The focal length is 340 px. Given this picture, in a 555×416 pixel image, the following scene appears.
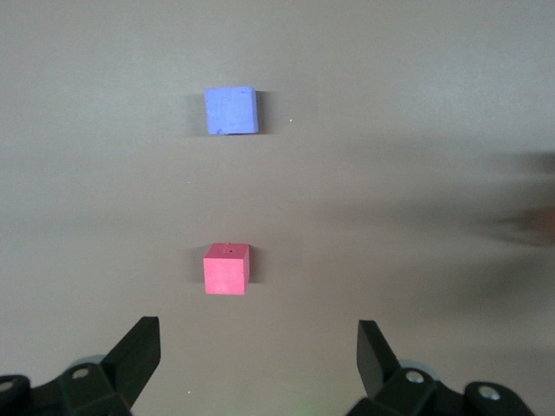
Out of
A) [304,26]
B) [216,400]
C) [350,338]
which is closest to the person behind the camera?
[304,26]

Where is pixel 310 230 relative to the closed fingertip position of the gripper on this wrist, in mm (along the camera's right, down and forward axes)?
(59, -31, 375)

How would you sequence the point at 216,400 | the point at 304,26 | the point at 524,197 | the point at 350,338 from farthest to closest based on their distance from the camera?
the point at 216,400
the point at 350,338
the point at 524,197
the point at 304,26

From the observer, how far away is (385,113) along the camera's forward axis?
487 mm

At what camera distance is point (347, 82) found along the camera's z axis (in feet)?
1.570

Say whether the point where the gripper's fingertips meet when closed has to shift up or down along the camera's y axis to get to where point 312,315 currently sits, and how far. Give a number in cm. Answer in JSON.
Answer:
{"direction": "down", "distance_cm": 11.8}

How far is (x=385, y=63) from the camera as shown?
0.470 metres

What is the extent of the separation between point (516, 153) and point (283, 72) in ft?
1.198

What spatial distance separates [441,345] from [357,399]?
18.4cm

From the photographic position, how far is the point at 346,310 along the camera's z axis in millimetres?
574

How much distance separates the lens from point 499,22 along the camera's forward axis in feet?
1.481

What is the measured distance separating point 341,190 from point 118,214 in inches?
14.19

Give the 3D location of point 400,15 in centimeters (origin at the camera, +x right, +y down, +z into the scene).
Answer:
(16.3, -26.8, 45.3)

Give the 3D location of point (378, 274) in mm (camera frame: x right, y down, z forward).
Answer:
(162, 103, 554)

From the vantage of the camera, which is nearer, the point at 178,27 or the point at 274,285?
the point at 178,27

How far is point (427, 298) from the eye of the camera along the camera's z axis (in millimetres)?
562

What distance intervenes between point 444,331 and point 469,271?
11.6cm

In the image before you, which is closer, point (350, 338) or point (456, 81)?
point (456, 81)

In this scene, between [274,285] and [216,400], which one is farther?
[216,400]

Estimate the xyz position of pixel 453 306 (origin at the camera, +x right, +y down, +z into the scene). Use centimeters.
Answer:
(29.2, 16.0, 56.4)

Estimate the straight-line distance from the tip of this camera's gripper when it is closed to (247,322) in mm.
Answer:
447

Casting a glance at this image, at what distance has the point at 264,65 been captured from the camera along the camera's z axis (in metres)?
0.477

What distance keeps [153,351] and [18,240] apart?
57.0 centimetres

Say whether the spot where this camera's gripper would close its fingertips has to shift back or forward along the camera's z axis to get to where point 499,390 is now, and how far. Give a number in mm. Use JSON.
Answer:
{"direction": "back", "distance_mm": 69}

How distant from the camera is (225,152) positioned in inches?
20.13

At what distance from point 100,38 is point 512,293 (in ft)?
2.472

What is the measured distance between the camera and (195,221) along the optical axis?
54.3 centimetres
